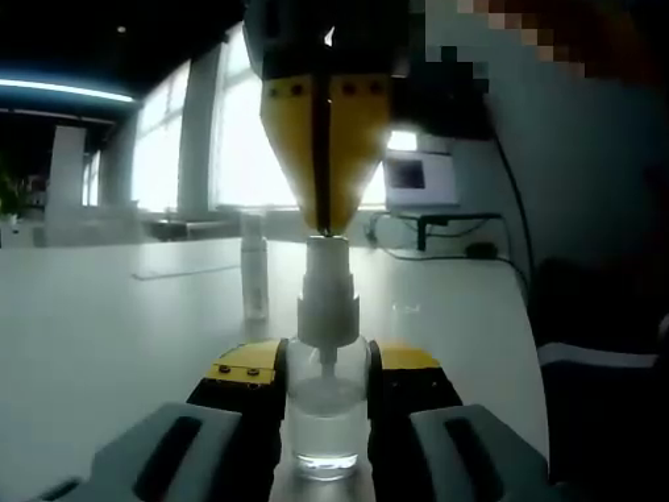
The surface at (182, 199) or the pump bottle @ (325, 364), which one's closer?
It's the pump bottle @ (325, 364).

From the camera's point of view, which is nearer: the surface at (116, 282) or the surface at (261, 167)?
The surface at (116, 282) is closer.

Is the surface at (354, 133) at less than 4.9 inches from the camera?
Yes

